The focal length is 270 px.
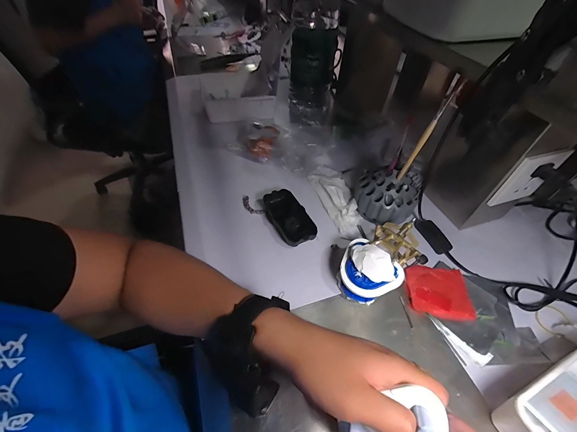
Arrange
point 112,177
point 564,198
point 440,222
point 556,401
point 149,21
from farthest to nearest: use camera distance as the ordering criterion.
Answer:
point 112,177 → point 149,21 → point 564,198 → point 440,222 → point 556,401

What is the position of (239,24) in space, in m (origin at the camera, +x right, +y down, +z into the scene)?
(-0.226, -0.886, 1.226)

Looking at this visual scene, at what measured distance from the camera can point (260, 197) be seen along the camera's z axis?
48.4 centimetres

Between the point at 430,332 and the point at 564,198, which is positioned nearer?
the point at 430,332

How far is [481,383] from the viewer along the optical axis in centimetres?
30.3

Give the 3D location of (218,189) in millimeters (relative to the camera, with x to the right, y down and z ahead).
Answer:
(-129, -49, 490)

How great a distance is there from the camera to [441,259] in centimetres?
41.2

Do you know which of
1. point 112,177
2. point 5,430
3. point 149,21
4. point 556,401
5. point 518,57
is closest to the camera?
point 5,430

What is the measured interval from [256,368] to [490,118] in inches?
14.42

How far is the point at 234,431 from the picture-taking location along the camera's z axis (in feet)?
0.877

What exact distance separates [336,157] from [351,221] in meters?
0.184

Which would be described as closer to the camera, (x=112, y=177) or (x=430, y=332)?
(x=430, y=332)

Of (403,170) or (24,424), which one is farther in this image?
(403,170)

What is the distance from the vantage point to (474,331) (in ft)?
1.100

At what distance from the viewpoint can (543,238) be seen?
44.6 centimetres

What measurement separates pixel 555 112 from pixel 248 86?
2.105ft

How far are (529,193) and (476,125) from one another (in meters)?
0.191

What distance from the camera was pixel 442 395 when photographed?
0.214m

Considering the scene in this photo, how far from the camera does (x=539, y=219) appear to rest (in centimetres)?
47.4

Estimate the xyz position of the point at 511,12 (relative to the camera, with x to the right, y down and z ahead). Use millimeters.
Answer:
(279, -256, 333)

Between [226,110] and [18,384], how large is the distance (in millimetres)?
561

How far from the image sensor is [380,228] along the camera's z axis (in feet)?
1.259

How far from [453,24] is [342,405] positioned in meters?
0.451
